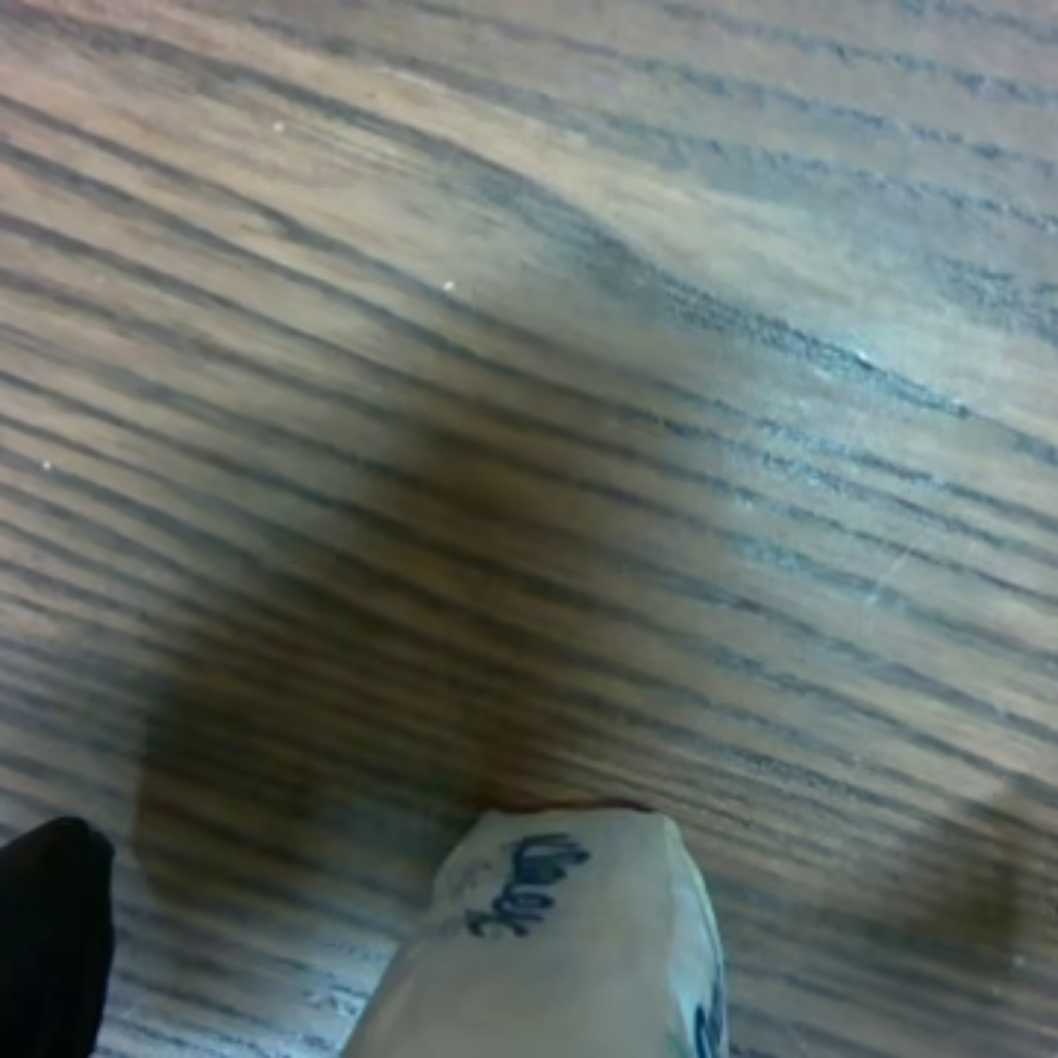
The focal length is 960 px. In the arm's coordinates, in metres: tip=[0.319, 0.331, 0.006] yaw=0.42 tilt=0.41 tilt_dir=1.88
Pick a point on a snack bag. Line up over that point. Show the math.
Snack bag: pixel (562, 953)
Where the gripper would land: (607, 874)
Error right in the picture ≈ -0.005 m
Error up in the picture ≈ -0.001 m
Picture right, in the arm's axes = (cos(yaw), sin(yaw)) = (cos(0.42), sin(0.42)) = (0.913, 0.408)
Picture up, in the arm's axes = (-sin(yaw), cos(yaw)) = (-0.408, 0.913)
Move = error right × picture right + error up × picture up = -0.005 × (0.913, 0.408) + (-0.001) × (-0.408, 0.913) = (-0.004, -0.003) m
Goal = tip + move = (0.319, 0.331) + (-0.004, -0.003) = (0.315, 0.328) m
Distance to move = √((-0.004)² + (-0.003)²) = 0.005 m
Lined up to begin with (within 0.02 m)? 0.005 < 0.02, so yes
